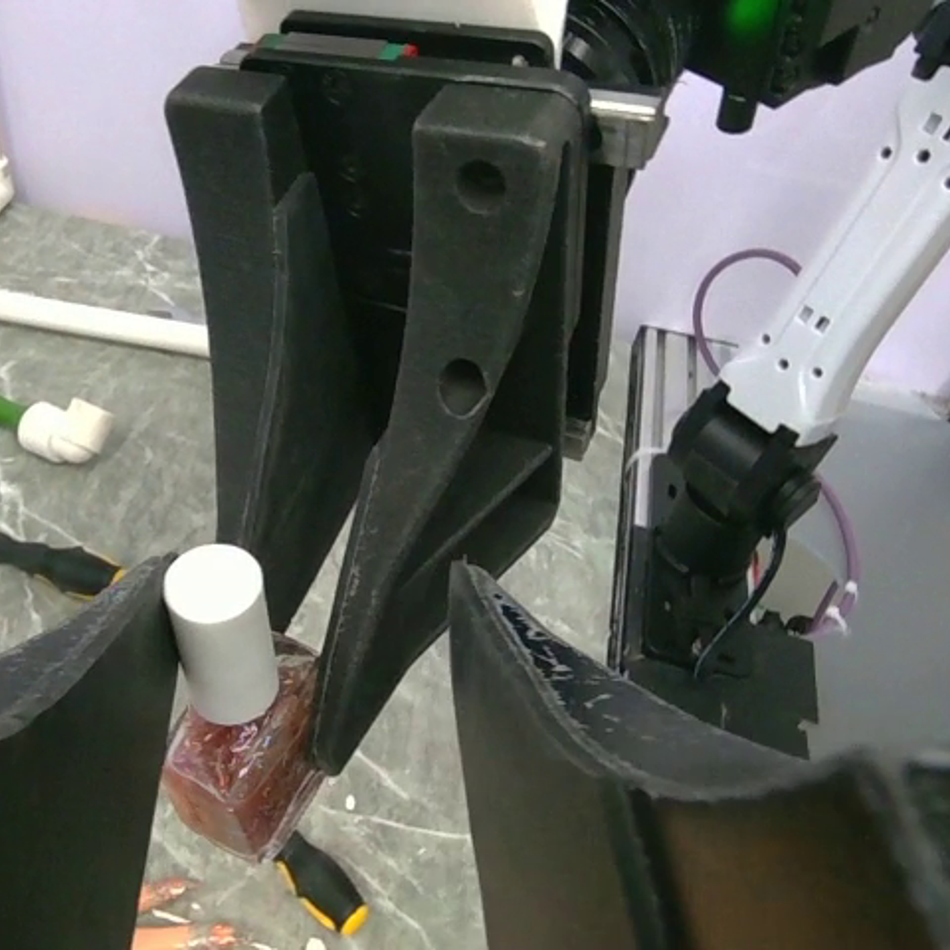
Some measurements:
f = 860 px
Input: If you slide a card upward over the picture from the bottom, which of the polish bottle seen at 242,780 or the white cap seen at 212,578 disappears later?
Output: the white cap
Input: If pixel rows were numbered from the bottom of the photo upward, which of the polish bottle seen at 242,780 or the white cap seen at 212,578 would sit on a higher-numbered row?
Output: the white cap
